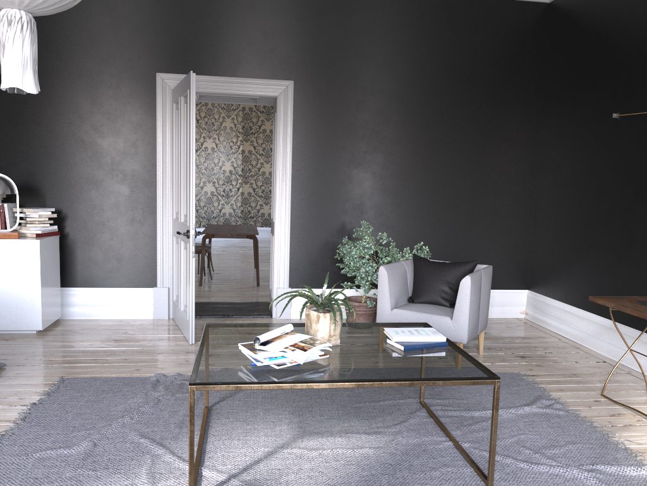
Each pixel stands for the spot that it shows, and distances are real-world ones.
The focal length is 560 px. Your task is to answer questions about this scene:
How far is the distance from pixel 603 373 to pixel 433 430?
2026 millimetres

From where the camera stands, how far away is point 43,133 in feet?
18.3

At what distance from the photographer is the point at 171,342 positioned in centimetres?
510

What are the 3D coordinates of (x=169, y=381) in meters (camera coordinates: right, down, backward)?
(-1.11, 0.91, -4.02)

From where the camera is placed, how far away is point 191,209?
487 centimetres

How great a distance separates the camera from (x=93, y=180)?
5714 mm

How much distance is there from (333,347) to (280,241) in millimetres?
3098

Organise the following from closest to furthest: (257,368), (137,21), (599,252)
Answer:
1. (257,368)
2. (599,252)
3. (137,21)

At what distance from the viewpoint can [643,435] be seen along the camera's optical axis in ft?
11.2

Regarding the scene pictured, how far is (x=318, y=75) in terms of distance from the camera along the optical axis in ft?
19.4

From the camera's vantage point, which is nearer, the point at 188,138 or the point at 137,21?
the point at 188,138

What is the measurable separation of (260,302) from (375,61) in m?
3.06

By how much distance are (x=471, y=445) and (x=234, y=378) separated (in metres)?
1.49

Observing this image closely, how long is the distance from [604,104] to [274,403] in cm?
405

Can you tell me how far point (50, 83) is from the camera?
5547 millimetres

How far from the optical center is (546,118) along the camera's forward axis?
6.20m

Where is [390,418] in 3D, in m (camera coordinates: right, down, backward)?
(0.42, 1.03, -3.52)

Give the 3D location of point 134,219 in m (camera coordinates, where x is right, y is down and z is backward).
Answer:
(-1.96, -0.36, -5.82)

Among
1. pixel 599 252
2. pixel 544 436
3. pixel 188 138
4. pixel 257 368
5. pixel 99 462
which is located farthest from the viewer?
pixel 599 252

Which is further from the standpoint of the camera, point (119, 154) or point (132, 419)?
point (119, 154)

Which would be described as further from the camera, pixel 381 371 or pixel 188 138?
pixel 188 138

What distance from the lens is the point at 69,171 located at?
5668 millimetres

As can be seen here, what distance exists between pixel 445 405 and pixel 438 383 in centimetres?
126
